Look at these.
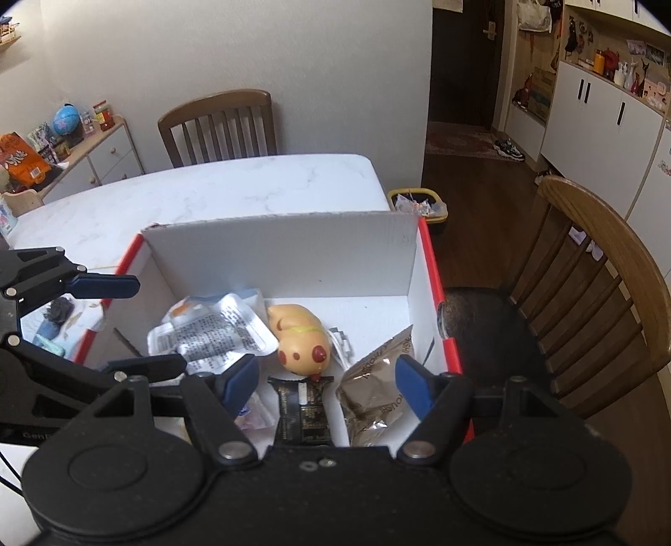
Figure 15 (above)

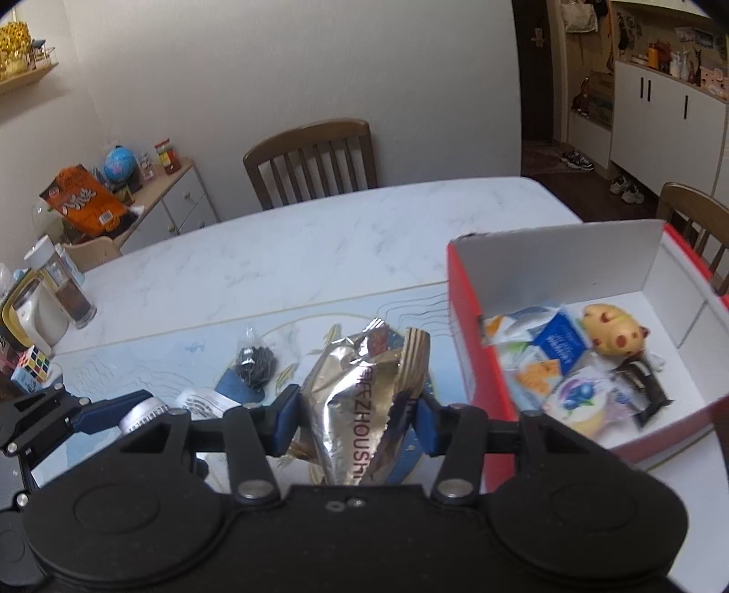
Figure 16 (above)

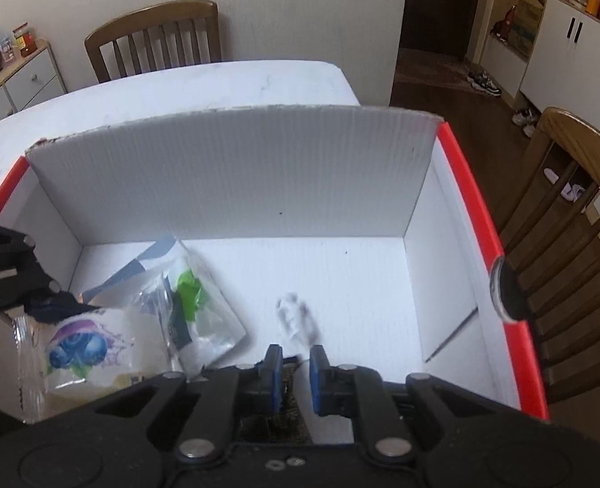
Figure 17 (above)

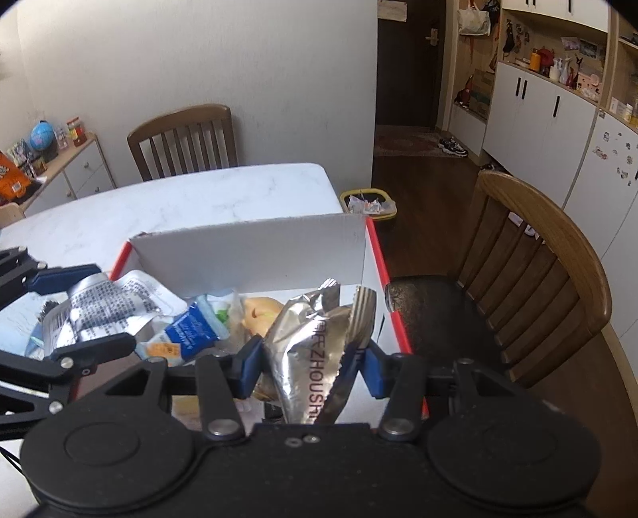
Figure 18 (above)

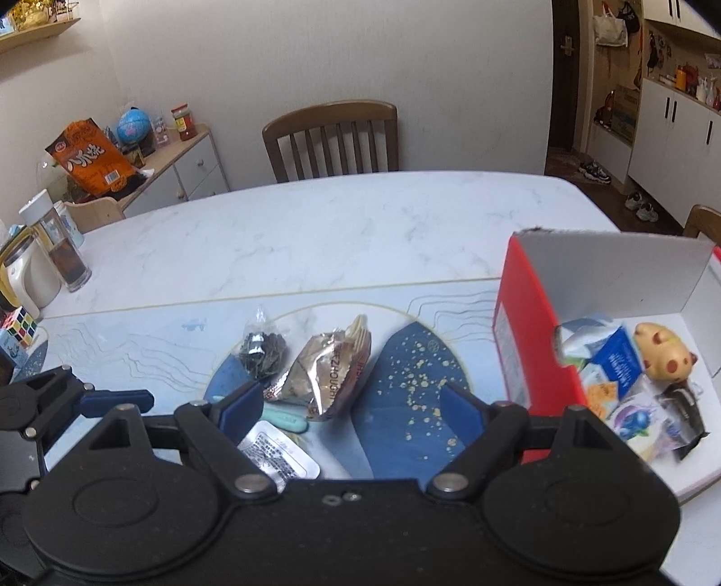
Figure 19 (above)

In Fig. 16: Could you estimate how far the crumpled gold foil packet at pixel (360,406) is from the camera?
About 111 mm from the camera.

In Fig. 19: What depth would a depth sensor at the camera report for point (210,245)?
About 486 mm from the camera.

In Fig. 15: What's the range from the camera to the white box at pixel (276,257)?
Somewhere near 300 mm.

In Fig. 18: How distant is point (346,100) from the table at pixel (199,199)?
~876 mm

